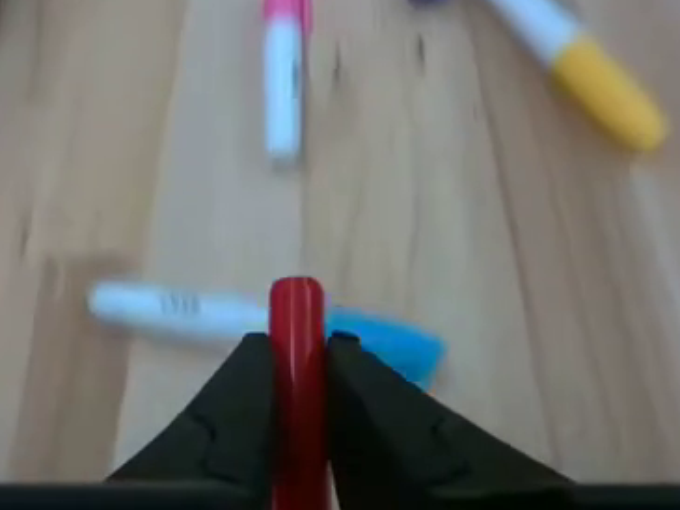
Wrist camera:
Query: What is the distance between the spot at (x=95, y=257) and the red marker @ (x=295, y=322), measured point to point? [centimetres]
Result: ~8.9cm
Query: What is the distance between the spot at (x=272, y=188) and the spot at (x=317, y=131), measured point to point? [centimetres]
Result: ~2.4cm
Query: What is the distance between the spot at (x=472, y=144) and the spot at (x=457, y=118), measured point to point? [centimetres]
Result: ~1.1cm
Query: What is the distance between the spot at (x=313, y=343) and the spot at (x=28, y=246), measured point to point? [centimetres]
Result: ~11.0cm
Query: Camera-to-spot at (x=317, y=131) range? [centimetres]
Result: ~18.4cm
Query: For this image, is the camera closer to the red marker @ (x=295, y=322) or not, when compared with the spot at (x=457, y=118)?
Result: yes
